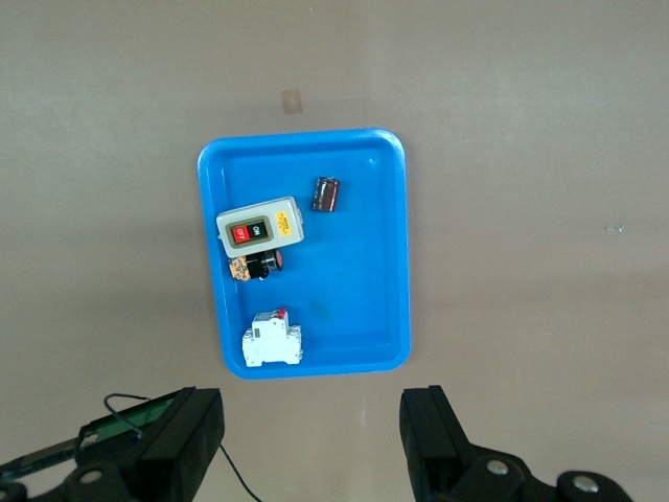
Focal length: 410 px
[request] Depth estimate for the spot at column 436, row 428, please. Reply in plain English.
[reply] Maybe 0.126 m.
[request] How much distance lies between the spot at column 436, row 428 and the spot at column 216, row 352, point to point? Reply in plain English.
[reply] Estimated: 0.524 m.
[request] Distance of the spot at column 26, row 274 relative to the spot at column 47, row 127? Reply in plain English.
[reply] 0.208 m or so.
